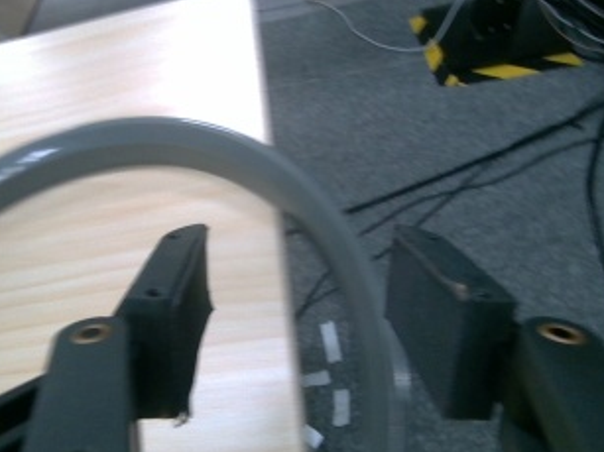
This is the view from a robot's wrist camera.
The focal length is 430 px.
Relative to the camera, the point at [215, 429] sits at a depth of 144 mm.
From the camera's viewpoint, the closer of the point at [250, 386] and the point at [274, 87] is the point at [250, 386].
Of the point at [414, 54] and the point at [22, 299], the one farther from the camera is the point at [414, 54].
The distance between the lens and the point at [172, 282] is 76 mm.
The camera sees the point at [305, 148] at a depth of 1091 mm.
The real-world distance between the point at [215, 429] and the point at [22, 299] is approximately 108 mm.
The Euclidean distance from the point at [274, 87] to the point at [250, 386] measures 1185 mm.
